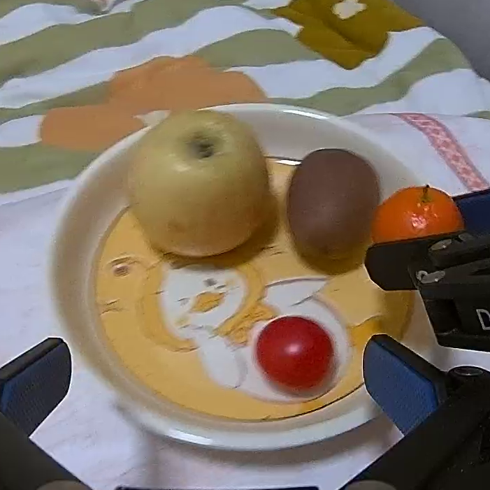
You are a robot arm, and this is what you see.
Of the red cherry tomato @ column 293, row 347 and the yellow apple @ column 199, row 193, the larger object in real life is the yellow apple.
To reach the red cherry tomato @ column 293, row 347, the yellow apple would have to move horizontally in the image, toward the right.
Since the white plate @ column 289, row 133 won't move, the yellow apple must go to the right in the image to meet it.
